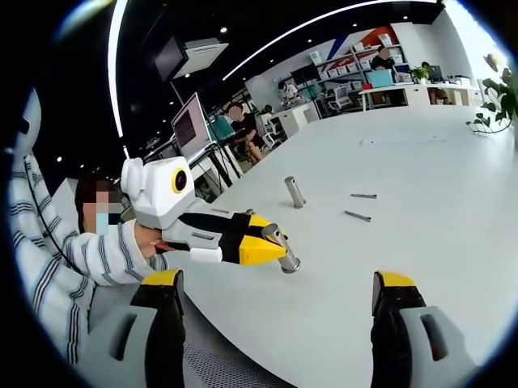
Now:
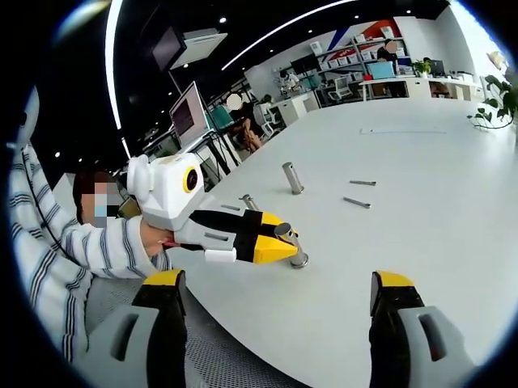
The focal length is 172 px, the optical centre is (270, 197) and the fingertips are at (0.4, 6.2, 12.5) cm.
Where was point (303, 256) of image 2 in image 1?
[295, 260]
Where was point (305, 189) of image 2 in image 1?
[307, 203]
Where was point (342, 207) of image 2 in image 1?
[343, 221]
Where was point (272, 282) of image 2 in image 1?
[266, 288]
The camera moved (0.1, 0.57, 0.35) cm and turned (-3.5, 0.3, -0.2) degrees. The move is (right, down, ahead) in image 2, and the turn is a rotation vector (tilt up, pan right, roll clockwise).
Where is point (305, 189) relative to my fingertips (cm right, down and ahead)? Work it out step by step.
Same point in image 1: (307, 203)
Lens distortion: small
With the camera's turn undone = (307, 203) rotated by (3.5, -0.3, 0.2) degrees = (306, 193)
Parallax in y = 193 − 189 = 4 px, too small to triangulate
Estimated depth ≈ 34.3 cm
Right of the camera ≈ 7.1 cm
Down from the camera ≈ -1.7 cm
Offset = (right, down, depth) − fingertips = (7.1, -1.7, 34.3) − (0.4, 6.2, 12.5) = (6.7, -7.9, 21.8) cm
Would the fingertips close on that exact spot? no
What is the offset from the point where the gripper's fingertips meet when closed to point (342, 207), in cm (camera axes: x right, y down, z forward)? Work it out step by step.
Same point in image 1: (343, 221)
Lens distortion: small
With the camera's turn undone = (343, 221) rotated by (3.5, -0.3, 0.2) degrees = (341, 211)
Parallax in y = 211 − 207 = 4 px, too small to triangulate
Estimated depth ≈ 25.7 cm
Right of the camera ≈ 11.5 cm
Down from the camera ≈ 1.6 cm
Offset = (right, down, depth) − fingertips = (11.5, 1.6, 25.7) − (0.4, 6.2, 12.5) = (11.1, -4.6, 13.2) cm
Would the fingertips close on that exact spot? no
